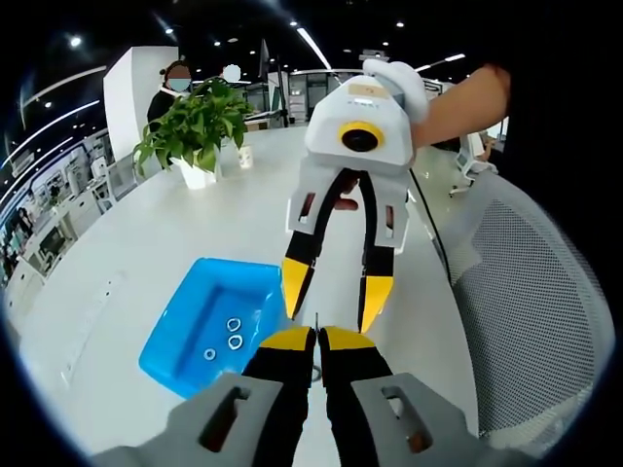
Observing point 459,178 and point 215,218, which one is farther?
point 459,178

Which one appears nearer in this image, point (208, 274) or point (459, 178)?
point (208, 274)

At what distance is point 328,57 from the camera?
3964 mm

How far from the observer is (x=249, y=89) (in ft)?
14.66

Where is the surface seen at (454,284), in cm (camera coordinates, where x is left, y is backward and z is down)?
(-23.4, -28.2, 8.5)

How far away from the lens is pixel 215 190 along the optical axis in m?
0.55

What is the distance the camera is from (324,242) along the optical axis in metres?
0.34

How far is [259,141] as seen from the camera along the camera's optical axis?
3.716 ft

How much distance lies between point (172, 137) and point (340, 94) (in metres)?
0.54

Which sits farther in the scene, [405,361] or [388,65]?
[405,361]

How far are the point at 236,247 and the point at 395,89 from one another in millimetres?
326

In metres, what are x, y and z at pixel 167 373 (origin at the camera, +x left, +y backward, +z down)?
(0.163, -0.143, 0.154)

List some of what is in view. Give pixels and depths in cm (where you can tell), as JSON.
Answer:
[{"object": "blue container", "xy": [209, 303], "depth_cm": 24.0}, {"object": "grey mesh chair", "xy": [526, 293]}]

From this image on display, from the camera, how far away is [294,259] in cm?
15.5

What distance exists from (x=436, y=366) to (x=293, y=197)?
22.8cm

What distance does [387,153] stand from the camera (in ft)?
0.41

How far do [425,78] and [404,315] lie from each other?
644.9 centimetres

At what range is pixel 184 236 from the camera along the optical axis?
0.37m
